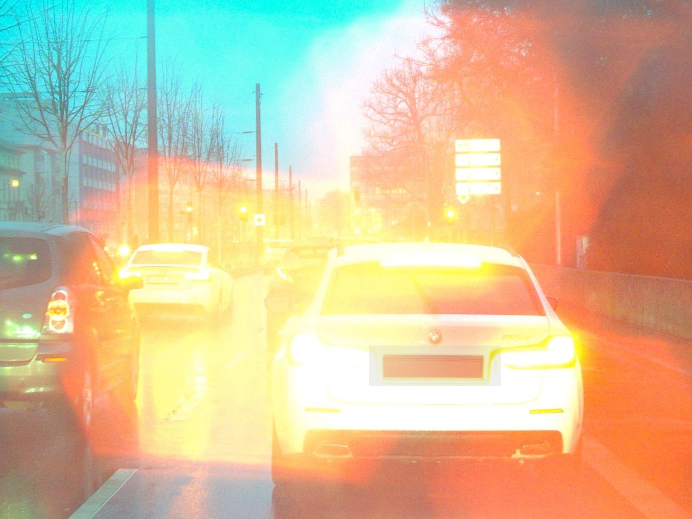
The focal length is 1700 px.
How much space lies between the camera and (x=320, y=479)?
9219mm

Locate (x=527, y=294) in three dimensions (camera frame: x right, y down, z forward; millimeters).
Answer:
(989, 189, 9251)

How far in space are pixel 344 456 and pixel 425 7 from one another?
58740 millimetres

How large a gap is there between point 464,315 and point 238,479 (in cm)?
151

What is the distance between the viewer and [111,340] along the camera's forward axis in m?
11.8

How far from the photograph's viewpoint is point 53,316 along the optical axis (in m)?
11.9

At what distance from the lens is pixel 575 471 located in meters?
9.20

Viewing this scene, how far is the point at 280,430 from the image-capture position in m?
9.21

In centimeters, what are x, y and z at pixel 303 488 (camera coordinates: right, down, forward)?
(-23, 122, 912)

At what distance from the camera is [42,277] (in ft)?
38.8

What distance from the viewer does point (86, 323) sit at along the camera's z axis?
1178cm

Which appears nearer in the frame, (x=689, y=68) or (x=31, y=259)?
(x=31, y=259)

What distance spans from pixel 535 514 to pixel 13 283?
4384 mm

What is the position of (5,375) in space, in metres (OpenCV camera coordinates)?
(-2.32, 0.79, 11.63)

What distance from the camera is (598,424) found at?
9.31 meters

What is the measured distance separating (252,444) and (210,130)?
5712cm

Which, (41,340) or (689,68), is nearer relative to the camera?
(41,340)

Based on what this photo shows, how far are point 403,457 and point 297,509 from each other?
25.1 inches

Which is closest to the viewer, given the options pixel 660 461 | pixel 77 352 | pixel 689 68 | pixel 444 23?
pixel 660 461

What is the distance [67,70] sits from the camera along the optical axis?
3570cm

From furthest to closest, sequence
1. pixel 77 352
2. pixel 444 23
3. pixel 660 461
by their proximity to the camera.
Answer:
pixel 444 23, pixel 77 352, pixel 660 461

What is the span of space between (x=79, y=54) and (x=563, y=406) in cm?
2766

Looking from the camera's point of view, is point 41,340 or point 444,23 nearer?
point 41,340
